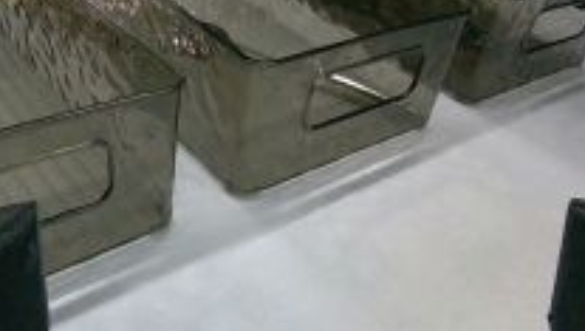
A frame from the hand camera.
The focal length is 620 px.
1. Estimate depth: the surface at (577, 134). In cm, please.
41.0
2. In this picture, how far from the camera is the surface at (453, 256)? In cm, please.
29.8
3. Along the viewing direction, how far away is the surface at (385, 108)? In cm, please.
34.2
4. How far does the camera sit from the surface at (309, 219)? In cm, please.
30.2
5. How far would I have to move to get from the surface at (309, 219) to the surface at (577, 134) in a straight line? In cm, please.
21.2
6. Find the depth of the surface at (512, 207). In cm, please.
33.6
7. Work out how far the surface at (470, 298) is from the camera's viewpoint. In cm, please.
27.7
